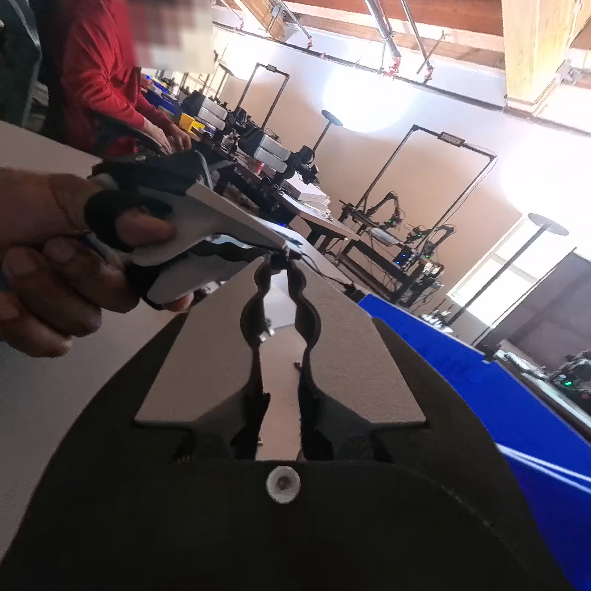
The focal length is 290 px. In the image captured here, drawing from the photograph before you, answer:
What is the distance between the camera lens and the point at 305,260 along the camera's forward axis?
0.75 metres

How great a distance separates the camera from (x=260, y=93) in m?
4.61

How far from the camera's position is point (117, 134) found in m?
1.01

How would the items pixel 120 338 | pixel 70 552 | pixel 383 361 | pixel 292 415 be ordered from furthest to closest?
pixel 292 415 > pixel 120 338 > pixel 383 361 > pixel 70 552

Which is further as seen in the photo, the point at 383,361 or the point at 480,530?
the point at 383,361

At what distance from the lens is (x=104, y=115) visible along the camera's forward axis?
95.6 centimetres

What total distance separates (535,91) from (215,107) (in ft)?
10.55

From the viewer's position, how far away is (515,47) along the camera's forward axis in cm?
247.6

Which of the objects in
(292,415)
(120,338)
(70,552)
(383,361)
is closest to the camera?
(70,552)

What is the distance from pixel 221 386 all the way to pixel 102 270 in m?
0.13

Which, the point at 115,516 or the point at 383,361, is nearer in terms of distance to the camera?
the point at 115,516

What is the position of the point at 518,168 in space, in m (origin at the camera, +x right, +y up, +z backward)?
(2.517, 1.449, -3.320)

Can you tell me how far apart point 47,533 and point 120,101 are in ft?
4.45

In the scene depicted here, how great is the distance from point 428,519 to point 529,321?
3.80 meters

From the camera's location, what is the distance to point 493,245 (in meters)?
3.49

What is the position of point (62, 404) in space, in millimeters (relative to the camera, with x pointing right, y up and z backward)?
(-141, -65, -169)

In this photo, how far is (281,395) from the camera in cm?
28.5

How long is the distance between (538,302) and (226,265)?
3.75 metres

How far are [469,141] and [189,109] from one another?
11.503 ft

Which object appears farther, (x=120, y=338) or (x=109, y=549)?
(x=120, y=338)

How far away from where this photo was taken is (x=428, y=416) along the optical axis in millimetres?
69

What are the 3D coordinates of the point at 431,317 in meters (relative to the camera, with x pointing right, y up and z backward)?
(1.350, -0.208, -2.929)

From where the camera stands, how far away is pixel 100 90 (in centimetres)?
92.6
